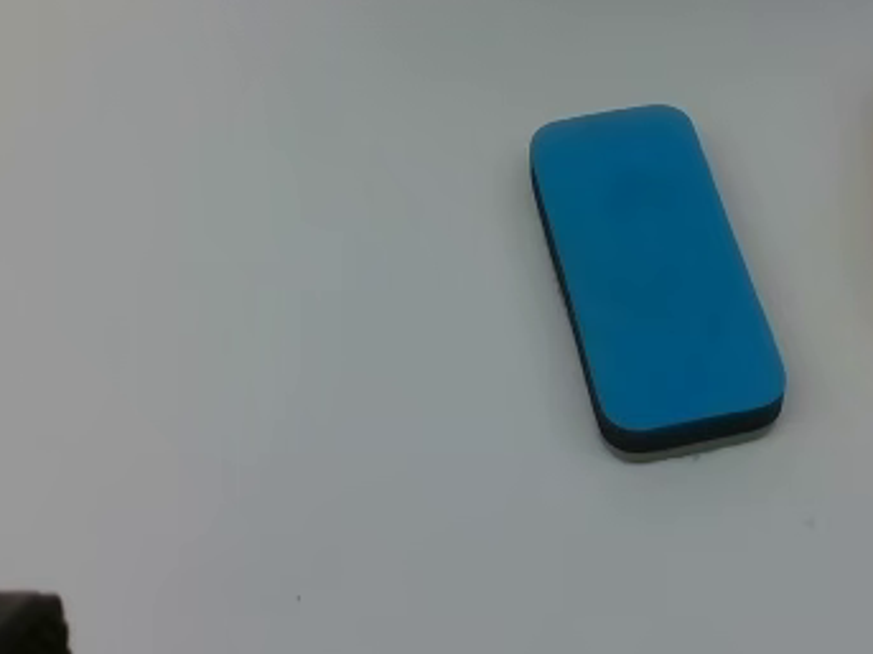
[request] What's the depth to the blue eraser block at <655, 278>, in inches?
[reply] 16.4
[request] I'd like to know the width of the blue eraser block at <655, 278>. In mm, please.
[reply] 50
